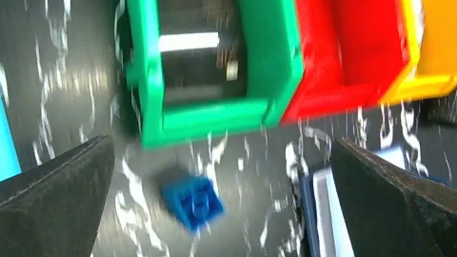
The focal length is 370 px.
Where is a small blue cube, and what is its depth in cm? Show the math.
Pixel: (191, 200)
Opposite edges: (183, 181), (204, 223)
Apparent size = √((204 − 183)² + (223 − 181)²) = 47 px
Physical size ≈ 3.6 cm
Depth = focal length × physical size ÷ apparent size = 370 × 3.6 ÷ 47 = 28.3 cm
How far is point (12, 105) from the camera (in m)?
0.27
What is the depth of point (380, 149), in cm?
42.4
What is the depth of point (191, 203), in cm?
28.4
